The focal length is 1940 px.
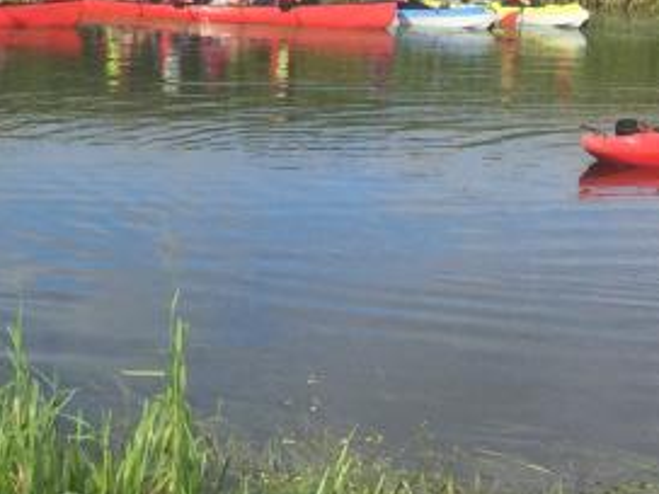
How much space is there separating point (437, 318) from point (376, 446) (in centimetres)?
265

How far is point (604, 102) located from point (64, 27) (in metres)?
8.76

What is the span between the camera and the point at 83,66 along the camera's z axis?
22.5 meters

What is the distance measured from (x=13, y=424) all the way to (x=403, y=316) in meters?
5.06

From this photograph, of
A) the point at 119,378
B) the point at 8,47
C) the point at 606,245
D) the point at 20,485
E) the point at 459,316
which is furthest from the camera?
the point at 8,47

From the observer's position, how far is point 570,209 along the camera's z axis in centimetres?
1469

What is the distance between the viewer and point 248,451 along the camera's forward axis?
8.12 m

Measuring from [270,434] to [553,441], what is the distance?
127 centimetres

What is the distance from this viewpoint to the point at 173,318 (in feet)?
34.1

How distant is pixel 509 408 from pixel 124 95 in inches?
447

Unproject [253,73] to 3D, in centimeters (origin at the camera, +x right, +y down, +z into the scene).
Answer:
(-89, -201, 2256)

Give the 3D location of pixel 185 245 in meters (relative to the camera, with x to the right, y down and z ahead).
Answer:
(-0.94, -0.01, 12.64)

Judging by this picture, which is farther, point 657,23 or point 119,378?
point 657,23

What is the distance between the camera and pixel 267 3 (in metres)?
27.9

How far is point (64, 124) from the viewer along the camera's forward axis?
58.0ft

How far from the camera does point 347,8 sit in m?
27.2

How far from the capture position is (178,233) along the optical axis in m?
13.0

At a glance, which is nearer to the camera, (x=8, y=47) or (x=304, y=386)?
(x=304, y=386)

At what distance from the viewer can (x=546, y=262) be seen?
12716 millimetres

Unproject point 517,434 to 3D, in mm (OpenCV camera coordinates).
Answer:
(836, 843, 8830)

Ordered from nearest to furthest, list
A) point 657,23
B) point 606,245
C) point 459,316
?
point 459,316 < point 606,245 < point 657,23

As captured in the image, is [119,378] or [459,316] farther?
[459,316]

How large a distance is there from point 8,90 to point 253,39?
725 centimetres
